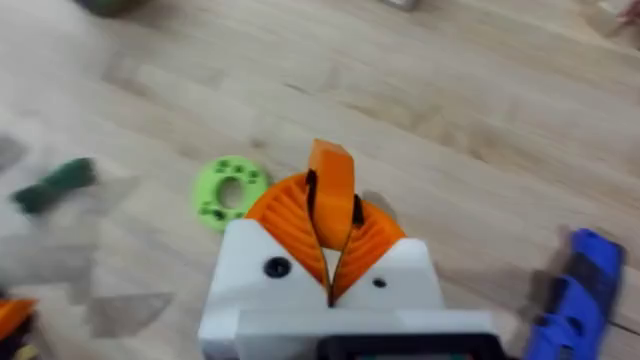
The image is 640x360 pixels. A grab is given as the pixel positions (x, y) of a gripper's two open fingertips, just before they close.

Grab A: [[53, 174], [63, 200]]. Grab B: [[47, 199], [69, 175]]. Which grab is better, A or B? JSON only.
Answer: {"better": "A", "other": "too_narrow"}

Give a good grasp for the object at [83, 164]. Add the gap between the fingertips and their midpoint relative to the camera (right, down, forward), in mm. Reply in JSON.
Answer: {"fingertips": [[55, 165], [64, 206]], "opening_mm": 56, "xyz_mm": [-326, 14, 450]}

